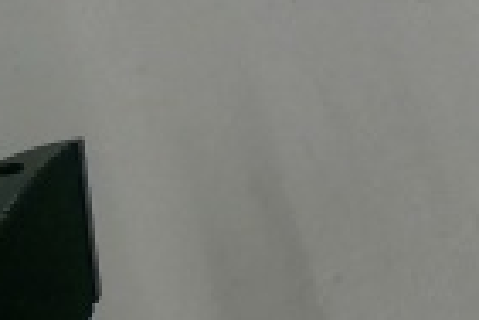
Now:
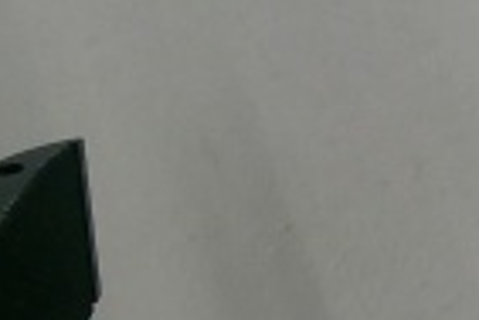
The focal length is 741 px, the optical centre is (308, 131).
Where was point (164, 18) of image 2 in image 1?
[219, 48]
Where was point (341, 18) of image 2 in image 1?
[403, 58]
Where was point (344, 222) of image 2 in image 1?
[396, 276]
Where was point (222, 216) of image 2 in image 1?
[268, 261]
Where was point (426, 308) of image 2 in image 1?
out of view
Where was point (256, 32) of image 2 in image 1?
[313, 67]
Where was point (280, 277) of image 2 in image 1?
out of view
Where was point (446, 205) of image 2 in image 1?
out of view
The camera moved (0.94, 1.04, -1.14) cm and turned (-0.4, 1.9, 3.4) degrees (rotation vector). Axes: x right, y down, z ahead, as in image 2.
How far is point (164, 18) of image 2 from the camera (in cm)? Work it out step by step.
Match in image 1: (219, 48)
Lens distortion: small
Corrected for the turn = (219, 48) rotated by (0.4, -1.9, -3.4) degrees = (189, 49)
Disparity in y = 49 − 18 = 31 px
Pixels from centre = 49 − 131 = -82 px
Depth = (focal length × move down − pixels from centre × move ahead) ÷ disparity = (741 × 1.04 − (-82) × (-1.14)) ÷ 31 = (770.64 − 93.48) ÷ 31 = 677.16 ÷ 31 = 21.8 cm
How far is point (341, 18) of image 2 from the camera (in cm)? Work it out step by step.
Match in image 1: (403, 58)
Lens distortion: small
Corrected for the turn = (403, 58) rotated by (0.4, -1.9, -3.4) degrees = (374, 48)
Disparity in x = 374 − 341 = 33 px
Pixels from centre = 374 − 308 = 66 px
Depth = (focal length × move right − pixels from centre × move ahead) ÷ disparity = (741 × 0.94 − 66 × (-1.14)) ÷ 33 = (696.54 − (-75.24)) ÷ 33 = 771.78 ÷ 33 = 23.4 cm
